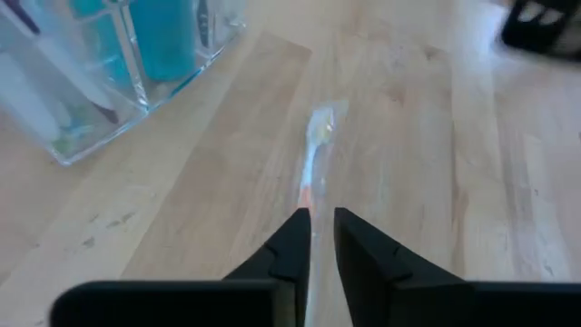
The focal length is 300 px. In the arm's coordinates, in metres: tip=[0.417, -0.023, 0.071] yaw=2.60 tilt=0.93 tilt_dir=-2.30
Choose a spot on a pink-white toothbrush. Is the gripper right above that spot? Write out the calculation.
Pink-white toothbrush: pixel (316, 149)
Spot straight below the gripper: (279, 264)
Error right in the picture ≈ 0.025 m
Error up in the picture ≈ 0.083 m
Picture right, in the arm's axes = (cos(yaw), sin(yaw)) = (cos(2.60), sin(2.60)) = (-0.857, 0.516)
Picture up, in the arm's axes = (-sin(yaw), cos(yaw)) = (-0.516, -0.857)
Move = error right × picture right + error up × picture up = 0.025 × (-0.857, 0.516) + 0.083 × (-0.516, -0.857) = (-0.064, -0.058) m
Goal = tip + move = (0.417, -0.023) + (-0.064, -0.058) = (0.353, -0.081) m
Distance to move = √((-0.064)² + (-0.058)²) = 0.086 m
Lined up (within 0.02 m)? 0.086 ≥ 0.02, so no
